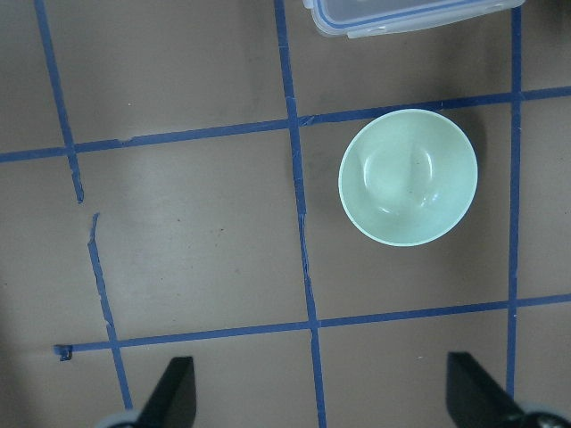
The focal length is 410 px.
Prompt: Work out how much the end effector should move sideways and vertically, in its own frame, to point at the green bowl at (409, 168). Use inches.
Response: 4.7 in right / 2.9 in up

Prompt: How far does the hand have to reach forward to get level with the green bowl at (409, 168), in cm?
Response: ~30.2 cm

